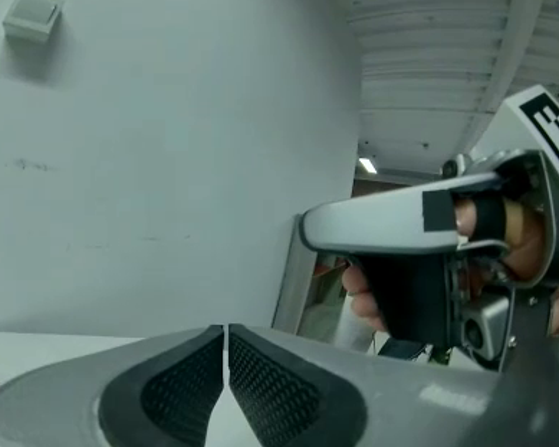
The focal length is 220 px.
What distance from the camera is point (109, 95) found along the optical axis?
30.1 centimetres

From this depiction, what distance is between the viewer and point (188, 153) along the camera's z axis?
1.607ft

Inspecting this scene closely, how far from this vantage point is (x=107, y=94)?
29.6 cm

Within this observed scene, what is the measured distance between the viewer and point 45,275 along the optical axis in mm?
251

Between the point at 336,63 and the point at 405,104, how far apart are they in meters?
1.736

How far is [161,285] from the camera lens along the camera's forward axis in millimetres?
487

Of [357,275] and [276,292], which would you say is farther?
[276,292]

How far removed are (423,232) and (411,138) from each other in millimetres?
4185

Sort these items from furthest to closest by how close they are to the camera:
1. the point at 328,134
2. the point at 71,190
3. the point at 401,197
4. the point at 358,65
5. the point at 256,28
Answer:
the point at 358,65 > the point at 328,134 > the point at 256,28 > the point at 71,190 > the point at 401,197

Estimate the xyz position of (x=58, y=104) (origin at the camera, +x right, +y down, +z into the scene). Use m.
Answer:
(-0.373, -0.214, 0.224)

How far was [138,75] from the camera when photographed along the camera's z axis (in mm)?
338

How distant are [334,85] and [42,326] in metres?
1.656

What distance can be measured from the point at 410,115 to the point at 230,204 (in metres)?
3.187

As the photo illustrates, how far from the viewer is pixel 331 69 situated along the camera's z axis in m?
1.159

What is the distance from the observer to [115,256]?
14.72 inches

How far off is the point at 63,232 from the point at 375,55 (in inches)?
100.13

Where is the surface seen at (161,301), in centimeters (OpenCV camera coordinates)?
(-30.1, 20.8, 49.3)

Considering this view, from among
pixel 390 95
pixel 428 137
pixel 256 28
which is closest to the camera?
pixel 256 28

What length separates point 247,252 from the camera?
2.534 ft

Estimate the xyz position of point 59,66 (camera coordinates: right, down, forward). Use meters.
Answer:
(-0.370, -0.285, 0.205)

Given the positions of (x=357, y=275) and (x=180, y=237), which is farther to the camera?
(x=180, y=237)

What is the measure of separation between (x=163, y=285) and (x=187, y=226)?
0.169 m

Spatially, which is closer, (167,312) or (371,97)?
(167,312)
